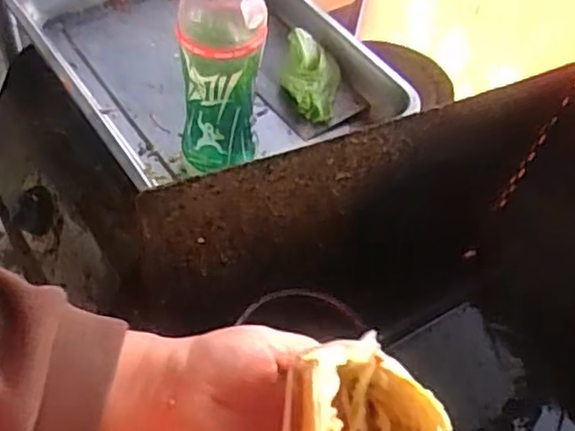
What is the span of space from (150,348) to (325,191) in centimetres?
22.4

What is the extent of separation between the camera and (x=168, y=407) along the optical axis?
381mm

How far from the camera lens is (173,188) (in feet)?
1.541

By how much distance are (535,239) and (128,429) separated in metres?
0.510

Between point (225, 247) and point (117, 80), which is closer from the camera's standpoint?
point (225, 247)

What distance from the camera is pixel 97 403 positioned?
37.6 cm

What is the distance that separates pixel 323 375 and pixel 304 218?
0.794 feet

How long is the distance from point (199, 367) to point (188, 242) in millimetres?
150

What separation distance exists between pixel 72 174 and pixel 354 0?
0.547m

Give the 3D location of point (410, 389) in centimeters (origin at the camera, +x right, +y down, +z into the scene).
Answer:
(6.7, 9.7, 37.8)

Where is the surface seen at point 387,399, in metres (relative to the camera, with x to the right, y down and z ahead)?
(0.056, 0.105, 0.386)

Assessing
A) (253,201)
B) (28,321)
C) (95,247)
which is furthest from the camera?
(95,247)

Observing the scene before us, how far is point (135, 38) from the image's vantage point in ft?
2.465

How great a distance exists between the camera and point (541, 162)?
68.7 centimetres

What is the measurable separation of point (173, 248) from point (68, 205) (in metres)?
0.195

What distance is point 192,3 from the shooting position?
0.514 metres

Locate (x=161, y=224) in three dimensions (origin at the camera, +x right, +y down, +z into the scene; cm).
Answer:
(-9.5, 0.7, 49.8)

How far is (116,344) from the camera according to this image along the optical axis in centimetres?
37.9

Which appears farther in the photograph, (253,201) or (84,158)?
(84,158)

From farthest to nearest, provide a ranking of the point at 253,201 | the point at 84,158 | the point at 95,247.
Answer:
1. the point at 84,158
2. the point at 95,247
3. the point at 253,201

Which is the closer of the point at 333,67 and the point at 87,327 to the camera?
the point at 87,327

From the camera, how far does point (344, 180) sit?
55.5 centimetres

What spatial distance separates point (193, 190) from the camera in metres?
0.477
